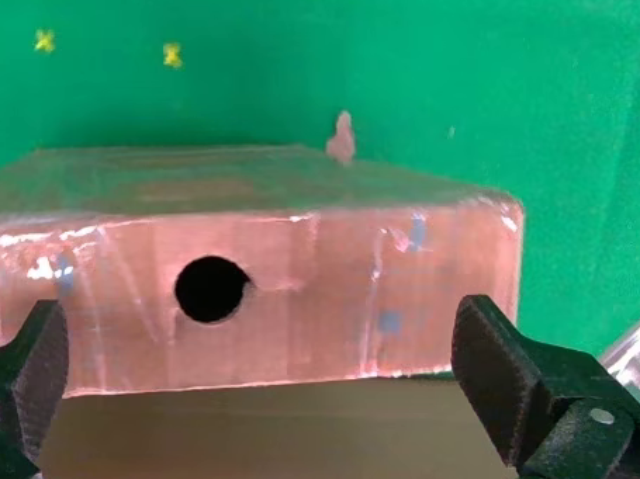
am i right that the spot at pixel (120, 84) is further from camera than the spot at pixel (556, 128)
no
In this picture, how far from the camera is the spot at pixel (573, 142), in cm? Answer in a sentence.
The depth at the spot at pixel (573, 142) is 43.1 cm.
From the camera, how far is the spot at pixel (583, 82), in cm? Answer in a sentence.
From the viewpoint of this photo, the spot at pixel (583, 82) is 42.3 cm away.
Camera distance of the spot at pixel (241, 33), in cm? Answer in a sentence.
The spot at pixel (241, 33) appears at a camera distance of 37.1 cm.
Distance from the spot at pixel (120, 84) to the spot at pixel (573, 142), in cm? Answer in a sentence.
The distance of the spot at pixel (573, 142) from the spot at pixel (120, 84) is about 29.1 cm.
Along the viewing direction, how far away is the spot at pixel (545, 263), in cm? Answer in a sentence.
Along the camera's viewing axis, the spot at pixel (545, 263) is 44.7 cm out.
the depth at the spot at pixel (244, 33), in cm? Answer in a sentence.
The distance from the camera to the spot at pixel (244, 33) is 37.2 cm.
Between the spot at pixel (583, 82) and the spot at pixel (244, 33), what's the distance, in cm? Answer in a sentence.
The distance from the spot at pixel (583, 82) to the spot at pixel (244, 33) is 21.7 cm.
